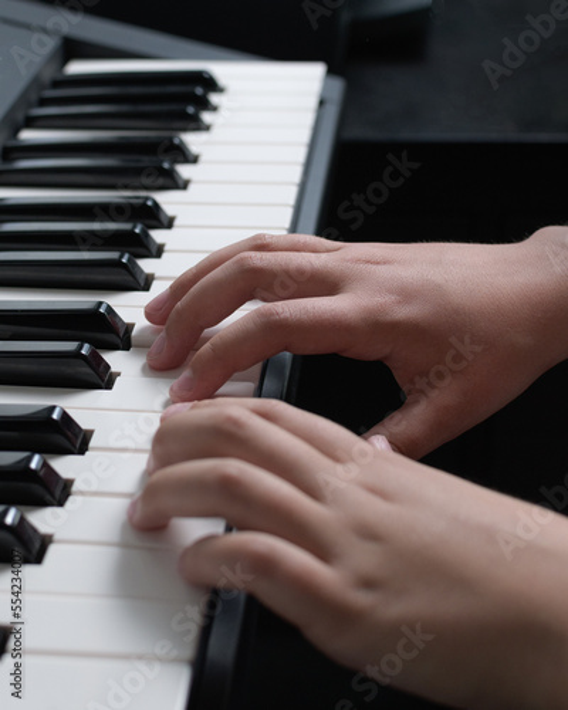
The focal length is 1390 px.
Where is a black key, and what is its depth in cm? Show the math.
Location: (118, 117)
Opposite edges: (26, 117), (206, 124)
Size in pixels = √((206 − 26)² + (124 − 117)²) = 180 px
True size ≈ 7.2 cm
Distance from the camera = focal length × true size / size in pixels = 1390 × 7.2 / 180 = 55.6 cm
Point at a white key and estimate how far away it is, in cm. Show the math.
Location: (114, 524)
Opposite edges: (27, 516), (220, 531)
Size in pixels = √((220 − 27)² + (531 − 516)²) = 194 px
True size ≈ 5.3 cm
Distance from the camera = focal length × true size / size in pixels = 1390 × 5.3 / 194 = 38.0 cm
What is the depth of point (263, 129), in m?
0.55
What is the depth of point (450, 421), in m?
0.42
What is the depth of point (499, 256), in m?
0.47
